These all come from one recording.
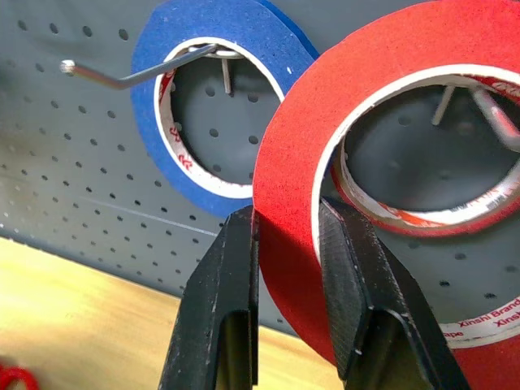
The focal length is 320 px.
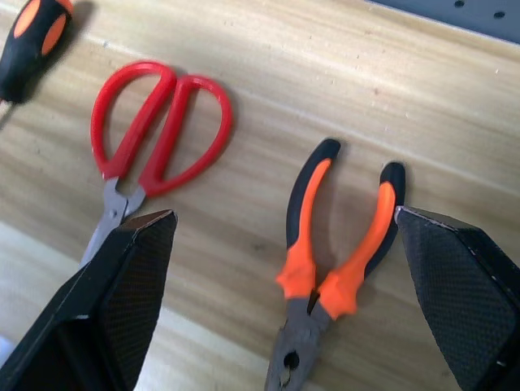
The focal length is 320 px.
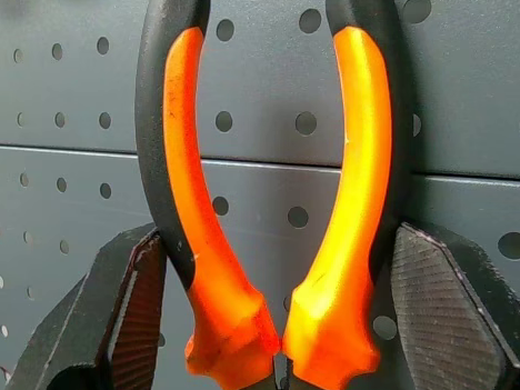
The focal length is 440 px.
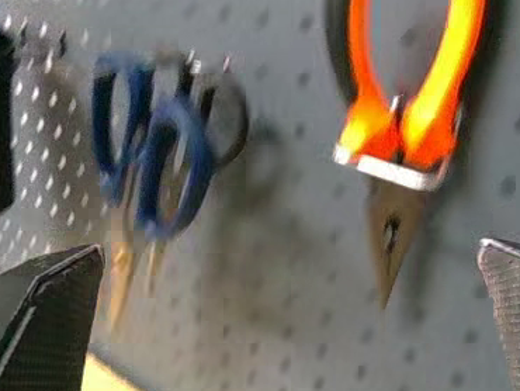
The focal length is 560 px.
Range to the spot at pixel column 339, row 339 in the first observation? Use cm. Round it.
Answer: 7 cm
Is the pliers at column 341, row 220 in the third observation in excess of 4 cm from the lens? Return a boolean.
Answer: true
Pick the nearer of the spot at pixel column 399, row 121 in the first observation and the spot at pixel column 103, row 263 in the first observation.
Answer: the spot at pixel column 399, row 121 in the first observation
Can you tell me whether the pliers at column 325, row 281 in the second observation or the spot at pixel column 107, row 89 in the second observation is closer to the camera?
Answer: the pliers at column 325, row 281 in the second observation
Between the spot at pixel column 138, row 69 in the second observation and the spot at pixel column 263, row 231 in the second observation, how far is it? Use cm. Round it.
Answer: 13 cm
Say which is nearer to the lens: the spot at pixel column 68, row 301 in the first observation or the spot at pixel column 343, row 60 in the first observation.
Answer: the spot at pixel column 343, row 60 in the first observation
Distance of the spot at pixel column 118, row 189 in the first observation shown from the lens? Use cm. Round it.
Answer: 25 cm
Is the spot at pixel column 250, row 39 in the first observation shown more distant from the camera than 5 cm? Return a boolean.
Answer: true
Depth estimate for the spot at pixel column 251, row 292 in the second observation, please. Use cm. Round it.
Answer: 18 cm
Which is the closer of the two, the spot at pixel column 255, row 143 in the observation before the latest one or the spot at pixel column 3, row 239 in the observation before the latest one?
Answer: the spot at pixel column 255, row 143 in the observation before the latest one
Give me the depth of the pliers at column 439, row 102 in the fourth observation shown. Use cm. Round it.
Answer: 20 cm
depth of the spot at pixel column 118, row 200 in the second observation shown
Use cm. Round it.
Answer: 19 cm
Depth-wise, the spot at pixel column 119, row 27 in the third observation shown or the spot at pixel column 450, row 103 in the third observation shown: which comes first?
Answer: the spot at pixel column 450, row 103 in the third observation shown
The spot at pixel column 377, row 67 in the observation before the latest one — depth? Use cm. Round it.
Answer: 9 cm
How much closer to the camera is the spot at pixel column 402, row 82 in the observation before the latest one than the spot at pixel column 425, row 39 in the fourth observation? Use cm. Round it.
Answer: 13 cm
